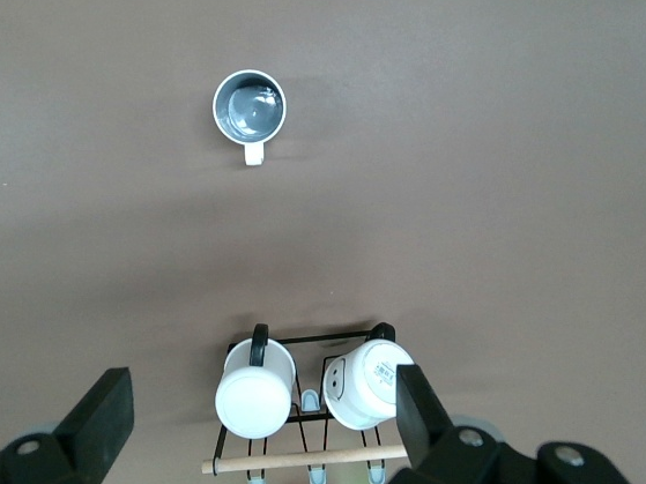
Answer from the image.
> How much approach distance remains between the fingertips and the cup seen at 253,393?
a. 10.3 inches
b. 18.5 inches
a
> Does the cup seen at 253,393 appear on the left or right relative to the tool tip?
a. left
b. right
a
> How much should the hand move up or down, in its own frame, to line up with the cup seen at 253,393?
a. down: 6.0 inches
b. up: 6.0 inches
a
